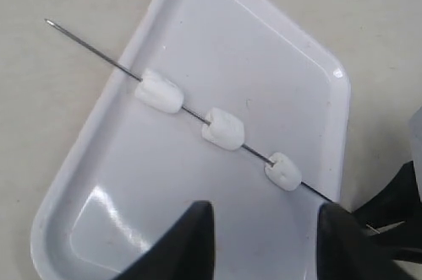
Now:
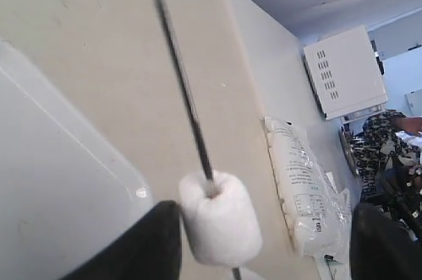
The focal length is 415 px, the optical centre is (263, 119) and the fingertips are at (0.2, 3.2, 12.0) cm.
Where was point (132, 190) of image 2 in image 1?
[329, 71]
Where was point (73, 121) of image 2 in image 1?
[271, 15]
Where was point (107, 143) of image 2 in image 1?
[302, 31]
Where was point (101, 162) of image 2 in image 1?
[299, 48]
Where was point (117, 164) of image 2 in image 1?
[313, 50]
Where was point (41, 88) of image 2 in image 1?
out of view
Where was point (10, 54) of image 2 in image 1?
out of view
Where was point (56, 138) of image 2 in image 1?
[260, 32]
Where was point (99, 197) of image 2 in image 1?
[302, 79]
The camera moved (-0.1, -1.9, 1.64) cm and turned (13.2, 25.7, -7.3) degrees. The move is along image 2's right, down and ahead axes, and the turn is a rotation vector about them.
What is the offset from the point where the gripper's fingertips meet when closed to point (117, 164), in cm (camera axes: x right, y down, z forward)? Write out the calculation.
In image 1: (313, 50)
Lens distortion: small
Corrected for the turn = (313, 50) rotated by (-13.2, -25.7, 7.3) degrees = (124, 141)
Shift in y = 141 - 164 = -23 px
Pixels from centre = 141 - 119 = 22 px
Depth = (focal length × move down - pixels from centre × move ahead) / shift = (415 × (-1.9) - 22 × 1.64) / (-23) = (-788.5 - 36.08) / (-23) = -824.58 / (-23) = 35.9 cm
Right of the camera = (x - centre x) × depth / focal length = (117 - 263) × 35.9 / 415 = -12.6 cm
Down from the camera = (y - centre y) × depth / focal length = (164 - 119) × 35.9 / 415 = 3.9 cm
Offset = (right, down, depth) - fingertips = (-12.6, 3.9, 35.9) - (0.2, 3.2, 12.0) = (-12.8, 0.7, 23.9) cm
Would closing now pinch that exact spot? no
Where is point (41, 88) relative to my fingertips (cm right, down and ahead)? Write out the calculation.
In image 1: out of view, so can't triangulate
Depth by eye ≈ 30.3 cm
Right of the camera ≈ -16.0 cm
Down from the camera ≈ -2.3 cm
Offset = (right, down, depth) - fingertips = (-16.0, -2.3, 30.3) - (0.2, 3.2, 12.0) = (-16.2, -5.5, 18.3) cm
Would closing now pinch that exact spot? no
